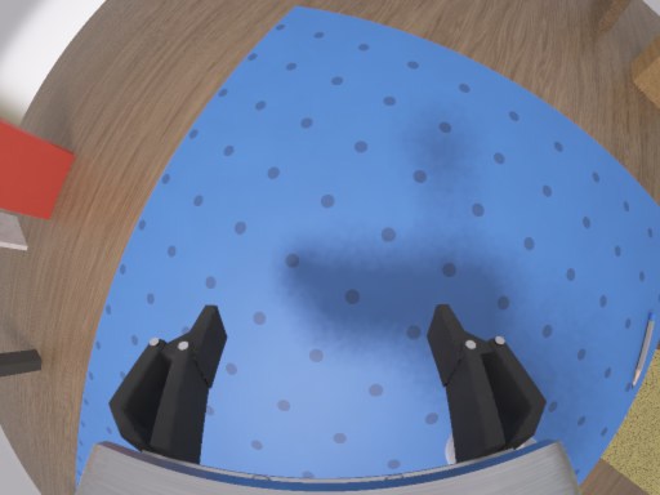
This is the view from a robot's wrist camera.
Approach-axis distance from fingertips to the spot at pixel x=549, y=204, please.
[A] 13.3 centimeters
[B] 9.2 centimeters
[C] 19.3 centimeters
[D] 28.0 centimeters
[B]
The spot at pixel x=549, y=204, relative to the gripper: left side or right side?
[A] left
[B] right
[B]
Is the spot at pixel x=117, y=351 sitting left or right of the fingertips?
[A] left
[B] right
[A]
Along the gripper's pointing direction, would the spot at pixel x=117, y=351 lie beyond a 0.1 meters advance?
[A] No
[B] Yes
[A]
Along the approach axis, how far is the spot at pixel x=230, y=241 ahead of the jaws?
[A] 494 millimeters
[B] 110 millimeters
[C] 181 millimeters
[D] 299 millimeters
[B]
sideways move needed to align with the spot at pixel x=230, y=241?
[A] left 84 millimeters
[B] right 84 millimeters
[A]
